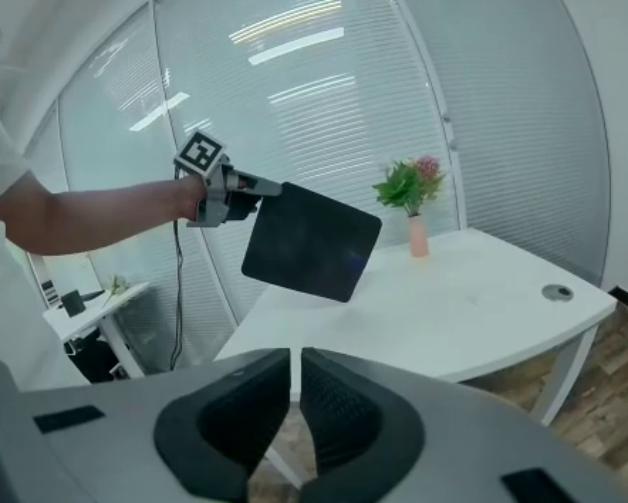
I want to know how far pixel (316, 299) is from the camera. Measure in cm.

About 59.2 cm

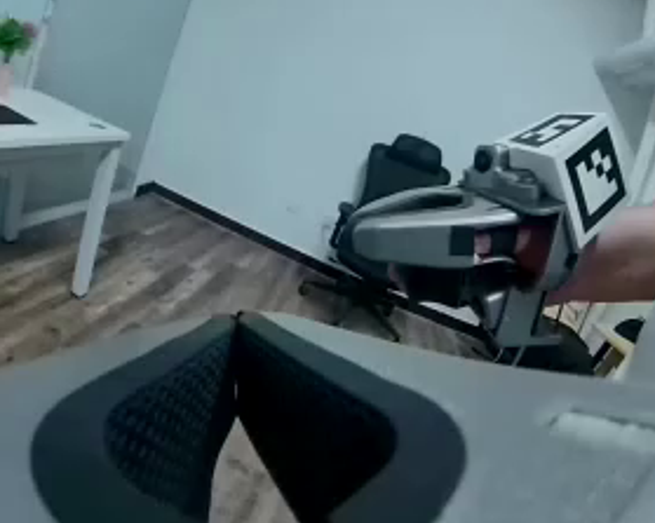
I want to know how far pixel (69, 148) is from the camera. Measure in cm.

About 87.5 cm

